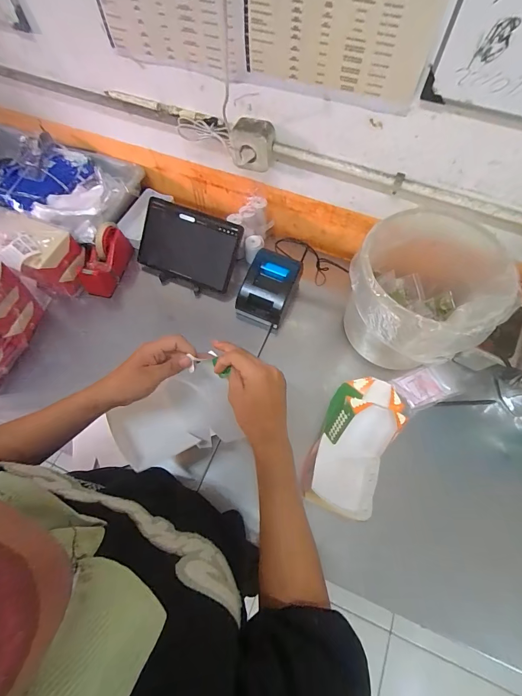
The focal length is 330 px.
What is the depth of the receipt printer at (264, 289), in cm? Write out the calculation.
Opposite edges: (283, 254), (255, 322)
Physical size ~ 17.5 cm
Size in the image = sqrt((283 - 255)**2 + (322 - 254)**2) = 74 px
Depth = focal length * physical size / size in the image = 330 * 17.5 / 74 = 78.0 cm
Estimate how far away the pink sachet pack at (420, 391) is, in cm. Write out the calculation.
Opposite edges: (401, 398), (453, 377)
Physical size ~ 11.9 cm
Size in the image = sqrt((453 - 401)**2 + (398 - 377)**2) = 56 px
Depth = focal length * physical size / size in the image = 330 * 11.9 / 56 = 70.1 cm
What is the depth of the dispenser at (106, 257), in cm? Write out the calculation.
Opposite edges: (120, 229), (86, 292)
Physical size ~ 17.7 cm
Size in the image = sqrt((120 - 86)**2 + (292 - 229)**2) = 72 px
Depth = focal length * physical size / size in the image = 330 * 17.7 / 72 = 81.1 cm
